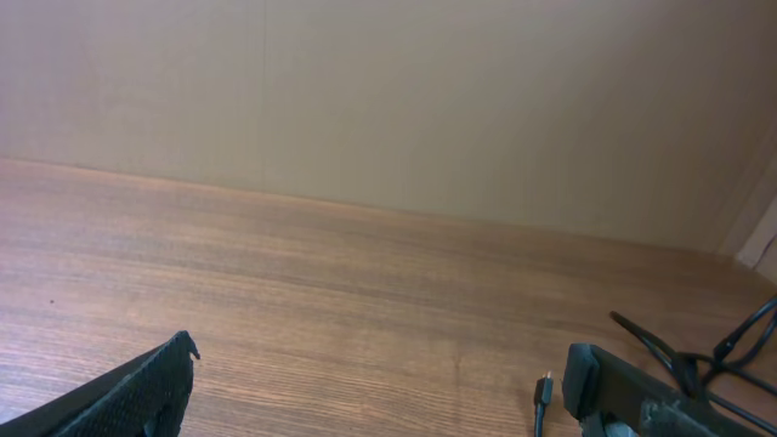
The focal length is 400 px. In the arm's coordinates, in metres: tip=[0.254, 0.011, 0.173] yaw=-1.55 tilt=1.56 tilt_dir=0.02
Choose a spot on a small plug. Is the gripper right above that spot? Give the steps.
Small plug: pixel (542, 391)
Spot straight below the gripper: below the picture
Gap right in the picture ≈ 0.146 m
Gap up in the picture ≈ 0.153 m
Picture right, in the arm's axes = (cos(yaw), sin(yaw)) = (cos(-1.55), sin(-1.55)) = (0.021, -1.000)
Picture up, in the arm's axes = (-sin(yaw), cos(yaw)) = (1.000, 0.021)
Move = gap right · picture right + gap up · picture up = 0.146 · (0.021, -1.000) + 0.153 · (1.000, 0.021) = (0.156, -0.143) m
New position = tip + move = (0.254, 0.011) + (0.156, -0.143) = (0.410, -0.132) m
Length of the move = √(0.156² + (-0.143)²) = 0.212 m
Lined up (within 0.02 m)? 0.212 ≥ 0.02, so no
